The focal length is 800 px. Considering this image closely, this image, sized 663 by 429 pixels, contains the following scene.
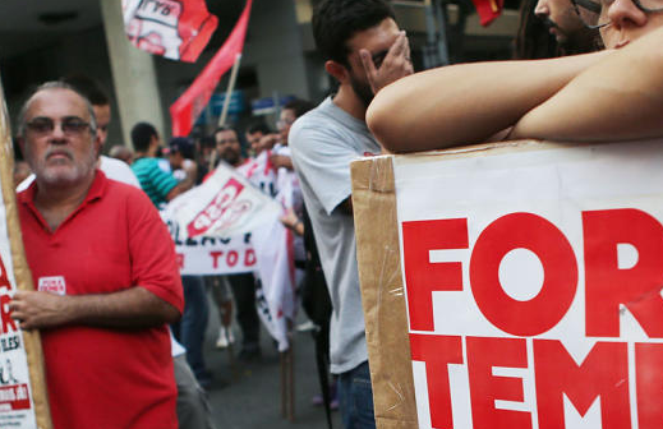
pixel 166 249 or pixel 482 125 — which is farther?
pixel 166 249

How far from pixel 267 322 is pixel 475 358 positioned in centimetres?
451

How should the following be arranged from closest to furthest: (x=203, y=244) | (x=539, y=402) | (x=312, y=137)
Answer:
(x=539, y=402) → (x=312, y=137) → (x=203, y=244)

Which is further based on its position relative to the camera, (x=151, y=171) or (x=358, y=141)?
(x=151, y=171)

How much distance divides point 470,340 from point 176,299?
1645 mm

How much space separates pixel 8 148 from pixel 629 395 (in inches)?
71.9

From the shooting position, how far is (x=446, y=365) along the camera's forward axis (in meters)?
1.05

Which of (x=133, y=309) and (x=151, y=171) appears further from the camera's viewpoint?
(x=151, y=171)

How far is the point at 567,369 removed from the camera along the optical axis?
0.93 meters

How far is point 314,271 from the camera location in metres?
2.86

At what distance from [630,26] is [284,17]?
1783 centimetres

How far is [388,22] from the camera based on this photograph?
243cm

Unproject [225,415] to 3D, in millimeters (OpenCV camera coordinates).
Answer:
(-737, 1407, 5575)

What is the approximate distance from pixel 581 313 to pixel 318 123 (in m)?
1.54

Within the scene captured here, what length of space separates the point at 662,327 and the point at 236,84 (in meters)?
20.1

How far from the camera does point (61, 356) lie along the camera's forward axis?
7.78ft

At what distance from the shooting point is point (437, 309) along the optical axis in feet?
3.47

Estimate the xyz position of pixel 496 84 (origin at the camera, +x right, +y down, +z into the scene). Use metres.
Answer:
(0.20, -0.16, 0.97)

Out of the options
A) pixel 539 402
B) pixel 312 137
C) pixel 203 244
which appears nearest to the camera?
pixel 539 402

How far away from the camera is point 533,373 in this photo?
0.96 meters

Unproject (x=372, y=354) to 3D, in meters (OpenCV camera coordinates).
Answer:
(0.06, 0.20, 1.14)

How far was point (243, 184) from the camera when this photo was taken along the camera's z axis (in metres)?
5.87

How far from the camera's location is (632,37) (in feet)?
3.51
